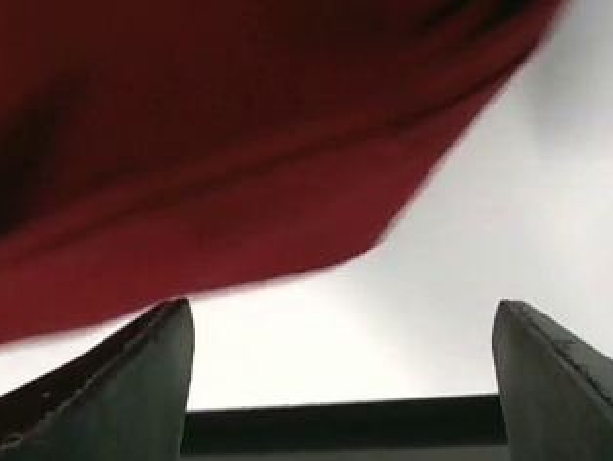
### For this image, determine the depth of the point at 280,129. Roughly is fine.
20 cm

### What's the camera depth reading for the point at 565,309? Roughly is fine.
23 cm

### How much farther into the scene does the point at 590,293 lie than the point at 330,41? Roughly is fine.
5 cm

### i need the depth for the point at 604,247
Roughly is fine.
21 cm

### Is the point at 227,120 more than 13 cm from where the picture was taken? Yes or no?
yes

### If I drew a straight line from the point at 280,129 to the point at 590,293, how long would it be? Roughly is fine.
11 cm

### What's the camera depth reading for the point at 477,202? Roughly is fine.
21 cm

### Between the point at 604,247 and the point at 565,309, how far is it? Roughly is fine.
3 cm

